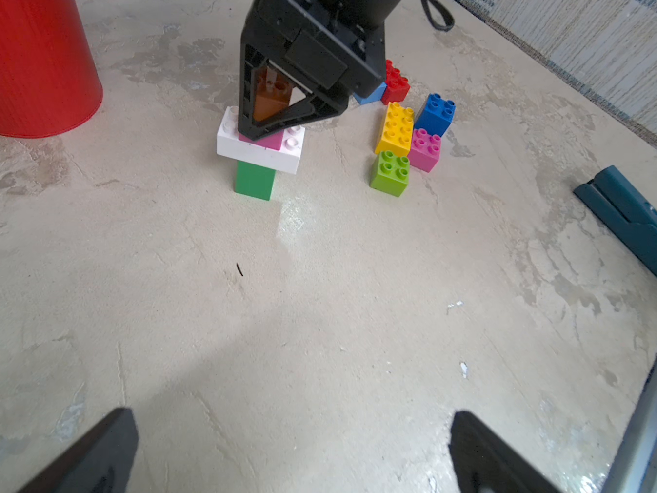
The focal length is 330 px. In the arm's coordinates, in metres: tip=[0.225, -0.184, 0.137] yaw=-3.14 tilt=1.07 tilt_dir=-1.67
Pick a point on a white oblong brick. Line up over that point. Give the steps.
White oblong brick: at (258, 152)
Where the gripper would land: (261, 452)
Error right in the image ≈ -0.019 m
Error up in the image ≈ 0.179 m
Image right, in the arm's axes = (cos(yaw), sin(yaw)) = (cos(-3.14), sin(-3.14)) = (-1.000, -0.002)
Image up, in the arm's axes = (-sin(yaw), cos(yaw)) = (0.002, -1.000)
Move = error right × image right + error up × image up = -0.019 × (-1.000, -0.002) + 0.179 × (0.002, -1.000) = (0.019, -0.179) m
Target = tip + move = (0.225, -0.184) + (0.019, -0.179) = (0.244, -0.363) m
Length of the move = √(0.019² + (-0.179)²) = 0.180 m
Lined up already (within 0.02 m)? 0.180 ≥ 0.02, so no
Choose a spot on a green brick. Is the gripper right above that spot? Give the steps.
Green brick: at (253, 182)
Where the gripper would land: (261, 452)
Error right in the image ≈ -0.021 m
Error up in the image ≈ 0.180 m
Image right, in the arm's axes = (cos(yaw), sin(yaw)) = (cos(-3.14), sin(-3.14)) = (-1.000, -0.002)
Image up, in the arm's axes = (-sin(yaw), cos(yaw)) = (0.002, -1.000)
Move = error right × image right + error up × image up = -0.021 × (-1.000, -0.002) + 0.180 × (0.002, -1.000) = (0.021, -0.180) m
Target = tip + move = (0.225, -0.184) + (0.021, -0.180) = (0.246, -0.364) m
Length of the move = √(0.021² + (-0.180)²) = 0.181 m
Lined up (within 0.02 m)? 0.181 ≥ 0.02, so no
